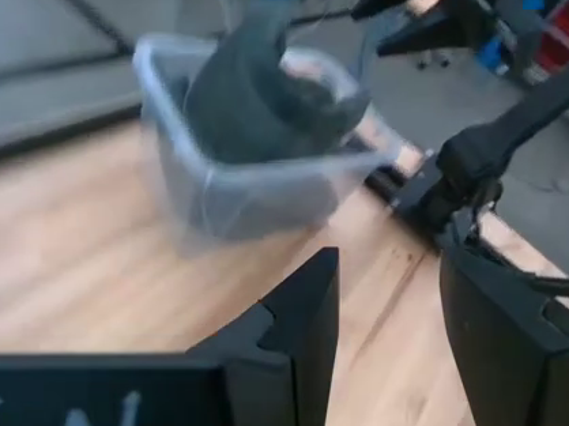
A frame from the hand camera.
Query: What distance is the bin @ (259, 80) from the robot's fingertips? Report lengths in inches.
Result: 13.8 in
